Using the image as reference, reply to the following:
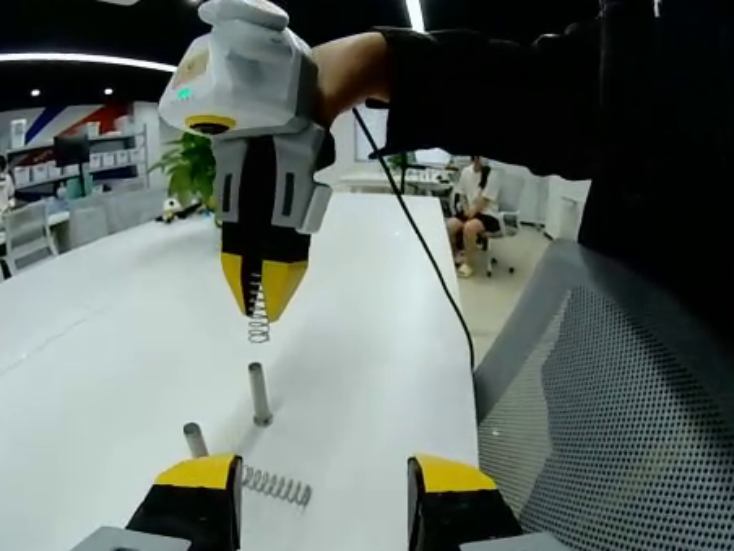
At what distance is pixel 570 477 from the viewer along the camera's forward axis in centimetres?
16.3

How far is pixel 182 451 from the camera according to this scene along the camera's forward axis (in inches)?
8.73

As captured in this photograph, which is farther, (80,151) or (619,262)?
(80,151)

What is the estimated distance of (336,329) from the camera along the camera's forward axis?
0.432 meters

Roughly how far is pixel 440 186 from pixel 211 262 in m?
2.774

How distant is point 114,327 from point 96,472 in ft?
0.939

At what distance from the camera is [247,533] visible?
163 mm

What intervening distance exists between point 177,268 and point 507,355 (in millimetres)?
648

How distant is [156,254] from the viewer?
777mm

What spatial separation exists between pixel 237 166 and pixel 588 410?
28.8cm

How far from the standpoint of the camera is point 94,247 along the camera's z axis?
35.17 inches

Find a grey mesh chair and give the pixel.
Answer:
[632,434]

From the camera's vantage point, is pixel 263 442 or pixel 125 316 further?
pixel 125 316

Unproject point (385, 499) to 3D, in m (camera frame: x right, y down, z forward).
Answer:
(0.016, 0.153, 0.200)

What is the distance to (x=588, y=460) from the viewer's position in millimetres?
157

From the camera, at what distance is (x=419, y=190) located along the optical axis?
125.31 inches

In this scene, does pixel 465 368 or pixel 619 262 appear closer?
pixel 619 262

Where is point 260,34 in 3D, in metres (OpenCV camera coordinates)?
(-0.045, -0.112, 0.125)
